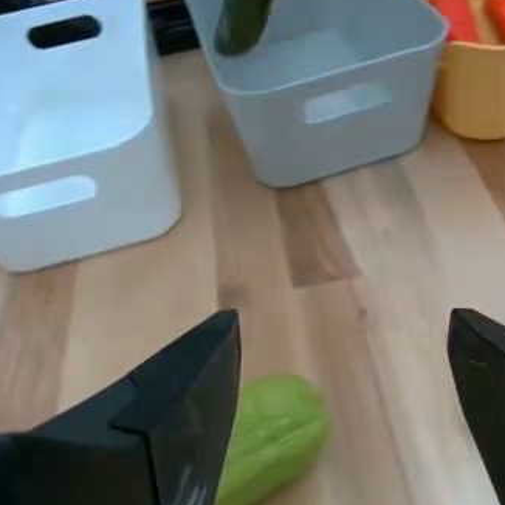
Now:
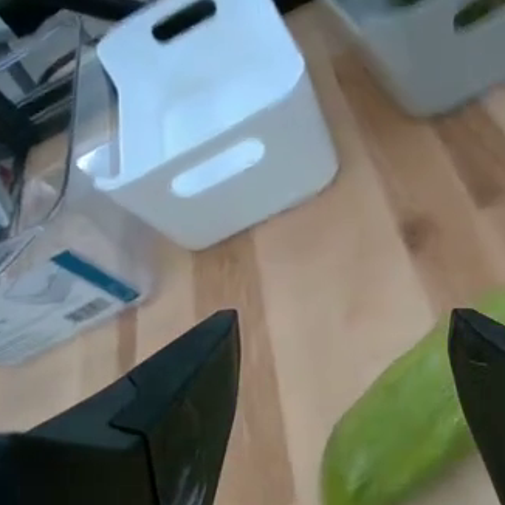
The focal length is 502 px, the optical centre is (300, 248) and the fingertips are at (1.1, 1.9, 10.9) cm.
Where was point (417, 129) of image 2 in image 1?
[262, 196]
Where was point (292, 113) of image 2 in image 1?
[129, 160]
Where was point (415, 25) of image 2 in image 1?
[273, 106]
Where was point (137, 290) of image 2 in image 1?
out of view
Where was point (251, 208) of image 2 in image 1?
[81, 242]
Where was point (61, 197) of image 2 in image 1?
out of view
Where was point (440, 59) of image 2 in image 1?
[288, 141]
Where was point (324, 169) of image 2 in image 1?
[165, 216]
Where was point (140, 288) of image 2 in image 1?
out of view
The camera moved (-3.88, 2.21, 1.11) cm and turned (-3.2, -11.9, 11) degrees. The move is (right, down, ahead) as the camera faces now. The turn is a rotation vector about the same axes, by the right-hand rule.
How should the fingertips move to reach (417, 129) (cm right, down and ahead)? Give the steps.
In image 1: (262, 196)
Lens distortion: small
With the camera's turn undone = (262, 196) rotated by (3.2, 11.9, -11) degrees = (354, 166)
Shift in x = 354 − 417 = -63 px
Pixels from centre = 354 − 300 = 54 px
Depth = (focal length × move right − pixels from centre × move ahead) / shift = (502 × (-3.88) − 54 × 1.11) / (-63) = (-1947.76 − 59.94) / (-63) = -2007.7 / (-63) = 31.9 cm
Right of the camera = (x − centre x) × depth / focal length = (417 − 300) × 31.9 / 502 = 7.4 cm
Down from the camera = (y − centre y) × depth / focal length = (129 − 248) × 31.9 / 502 = -7.6 cm
From the fingertips = (right, down, depth) − fingertips = (7.4, -7.6, 31.9) − (1.1, 1.9, 10.9) = (6.3, -9.5, 21.0) cm
Would closing now pinch that exact spot? no
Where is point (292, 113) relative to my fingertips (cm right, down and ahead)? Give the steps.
In image 1: (129, 160)
Lens distortion: small
With the camera's turn undone = (129, 160) rotated by (3.2, 11.9, -11) degrees = (222, 159)
Shift in x = 222 − 292 = -70 px
Pixels from centre = 222 − 300 = -78 px
Depth = (focal length × move right − pixels from centre × move ahead) / shift = (502 × (-3.88) − (-78) × 1.11) / (-70) = (-1947.76 − (-86.58)) / (-70) = -1861.18 / (-70) = 26.6 cm
Right of the camera = (x − centre x) × depth / focal length = (292 − 300) × 26.6 / 502 = -0.4 cm
Down from the camera = (y − centre y) × depth / focal length = (113 − 248) × 26.6 / 502 = -7.2 cm
From the fingertips = (right, down, depth) − fingertips = (-0.4, -7.2, 26.6) − (1.1, 1.9, 10.9) = (-1.5, -9.1, 15.7) cm
Would closing now pinch that exact spot? no
